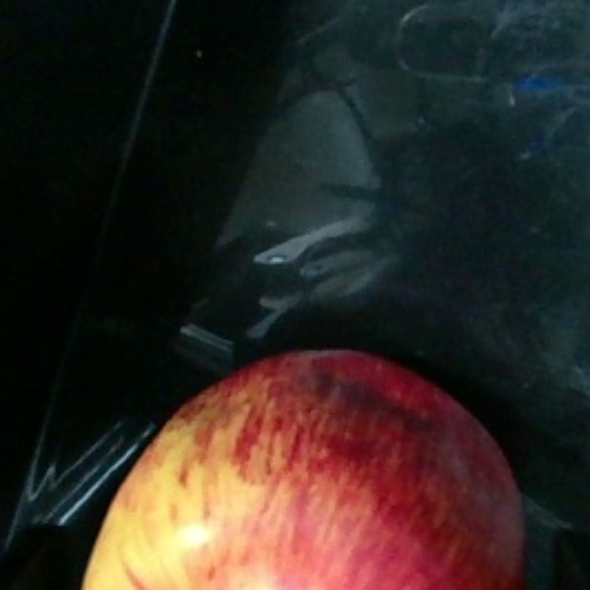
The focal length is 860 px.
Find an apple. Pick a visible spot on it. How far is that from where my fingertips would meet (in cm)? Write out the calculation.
Where the fingertips would meet: pixel (310, 578), depth ≈ 16.4 cm
Apple: pixel (304, 588), depth ≈ 11.1 cm
Ahead = object depth - fingertip depth = 11.1 - 16.4 = -5.3 cm
Right of the fingertips ≈ 0.3 cm
Down from the fingertips ≈ -1.9 cm
Straight-line distance = sqrt(ahead^2 + right^2 + down^2) = sqrt((-5.3)^2 + 0.3^2 + (-1.9)^2) = 5.6 cm
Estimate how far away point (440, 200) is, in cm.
16.2
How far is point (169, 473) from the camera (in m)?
0.122
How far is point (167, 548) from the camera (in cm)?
11.5
